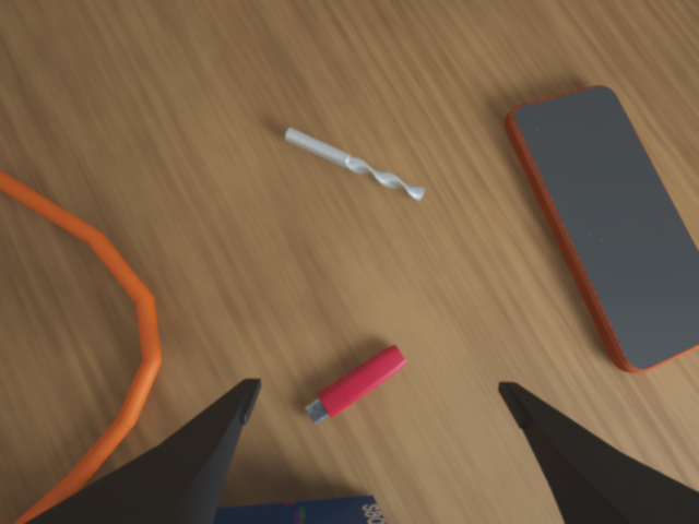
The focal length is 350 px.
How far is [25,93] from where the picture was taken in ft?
0.52

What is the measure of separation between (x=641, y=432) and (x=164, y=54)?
28.7cm

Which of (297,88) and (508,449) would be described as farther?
(297,88)

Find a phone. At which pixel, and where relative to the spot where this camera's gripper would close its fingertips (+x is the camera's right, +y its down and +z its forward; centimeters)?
[612,224], offset (11.9, -6.3, 4.6)

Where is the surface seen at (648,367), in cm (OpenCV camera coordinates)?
(13.6, 4.8, 16.1)

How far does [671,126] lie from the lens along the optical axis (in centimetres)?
20.4

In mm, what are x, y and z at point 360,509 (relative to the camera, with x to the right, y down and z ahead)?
(4, 91, 130)

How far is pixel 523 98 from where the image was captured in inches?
7.63

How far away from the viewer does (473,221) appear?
17.4 cm

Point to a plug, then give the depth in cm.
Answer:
(355, 384), 14.5 cm

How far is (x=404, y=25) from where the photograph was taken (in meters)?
0.19

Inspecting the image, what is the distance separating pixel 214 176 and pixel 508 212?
143 millimetres

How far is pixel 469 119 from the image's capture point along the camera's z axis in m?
0.19

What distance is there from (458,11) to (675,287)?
0.18 metres

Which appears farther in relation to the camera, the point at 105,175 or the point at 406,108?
the point at 406,108

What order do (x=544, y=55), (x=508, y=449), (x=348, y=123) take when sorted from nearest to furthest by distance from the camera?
(x=508, y=449) < (x=348, y=123) < (x=544, y=55)

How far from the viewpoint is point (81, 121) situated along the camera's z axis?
0.519 ft

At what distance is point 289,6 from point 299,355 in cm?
17.8

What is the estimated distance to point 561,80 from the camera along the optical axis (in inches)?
7.88
